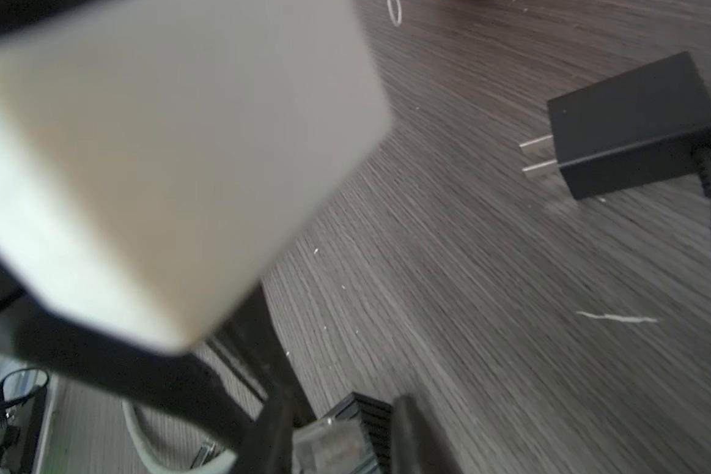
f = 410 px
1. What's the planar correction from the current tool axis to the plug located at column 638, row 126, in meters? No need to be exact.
The gripper should go 0.10 m to the right and 0.04 m up.
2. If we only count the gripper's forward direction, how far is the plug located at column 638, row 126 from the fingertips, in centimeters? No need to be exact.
Around 7 cm forward.
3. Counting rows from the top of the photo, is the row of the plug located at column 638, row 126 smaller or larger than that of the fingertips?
The row number is smaller for the plug located at column 638, row 126.
